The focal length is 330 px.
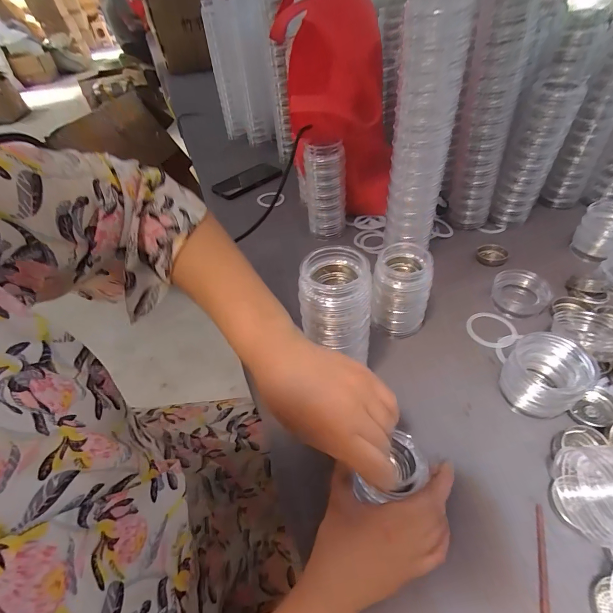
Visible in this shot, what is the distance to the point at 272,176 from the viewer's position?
0.79 m

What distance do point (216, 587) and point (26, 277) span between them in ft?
1.13

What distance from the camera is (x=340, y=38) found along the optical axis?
0.50 m

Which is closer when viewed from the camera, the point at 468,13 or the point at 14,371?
the point at 14,371

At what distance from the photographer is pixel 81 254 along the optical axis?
252mm

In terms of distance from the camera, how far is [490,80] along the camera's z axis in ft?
1.49

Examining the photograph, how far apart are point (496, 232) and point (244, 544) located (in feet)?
2.05

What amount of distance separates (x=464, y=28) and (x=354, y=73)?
27.7 cm

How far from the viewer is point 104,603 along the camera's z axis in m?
0.21

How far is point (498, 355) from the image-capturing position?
41.1 centimetres

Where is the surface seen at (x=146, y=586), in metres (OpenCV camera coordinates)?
(-0.116, 0.202, 0.243)

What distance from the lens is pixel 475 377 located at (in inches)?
15.15

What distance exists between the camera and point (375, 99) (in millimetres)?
642

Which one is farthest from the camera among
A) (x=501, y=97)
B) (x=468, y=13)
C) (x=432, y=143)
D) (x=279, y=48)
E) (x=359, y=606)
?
(x=279, y=48)

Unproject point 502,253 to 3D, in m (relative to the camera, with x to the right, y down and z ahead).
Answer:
(0.309, -0.084, 0.528)

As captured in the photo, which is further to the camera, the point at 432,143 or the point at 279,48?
the point at 279,48

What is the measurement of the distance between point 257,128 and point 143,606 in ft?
3.44

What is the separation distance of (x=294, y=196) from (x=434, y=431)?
56.8 cm

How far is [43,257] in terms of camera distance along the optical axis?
0.750 ft

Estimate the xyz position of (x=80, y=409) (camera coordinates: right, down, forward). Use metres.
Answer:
(-0.162, 0.074, 0.241)

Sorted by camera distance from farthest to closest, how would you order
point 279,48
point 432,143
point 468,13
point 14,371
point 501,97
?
point 279,48 > point 501,97 > point 432,143 > point 468,13 > point 14,371

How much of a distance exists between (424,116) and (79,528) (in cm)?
47.9

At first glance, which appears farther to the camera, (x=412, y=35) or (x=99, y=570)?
(x=412, y=35)
